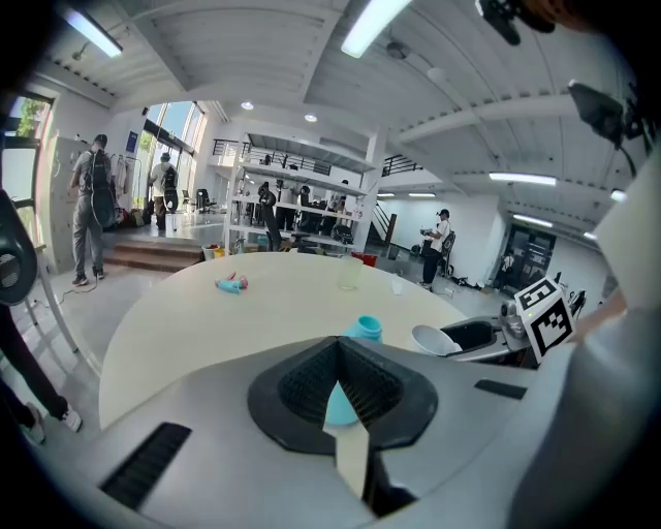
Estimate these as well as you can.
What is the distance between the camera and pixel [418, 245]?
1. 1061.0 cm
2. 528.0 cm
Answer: 2.
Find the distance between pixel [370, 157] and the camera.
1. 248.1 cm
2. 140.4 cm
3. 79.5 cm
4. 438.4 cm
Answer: 1.
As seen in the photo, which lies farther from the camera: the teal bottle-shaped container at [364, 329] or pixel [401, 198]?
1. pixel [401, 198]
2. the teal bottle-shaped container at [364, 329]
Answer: 1.
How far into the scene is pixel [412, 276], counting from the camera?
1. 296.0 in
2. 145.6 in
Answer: 2.
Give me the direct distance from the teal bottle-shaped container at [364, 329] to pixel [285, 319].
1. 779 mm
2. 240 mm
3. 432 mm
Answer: 2.
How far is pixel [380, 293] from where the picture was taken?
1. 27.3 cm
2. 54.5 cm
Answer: 2.
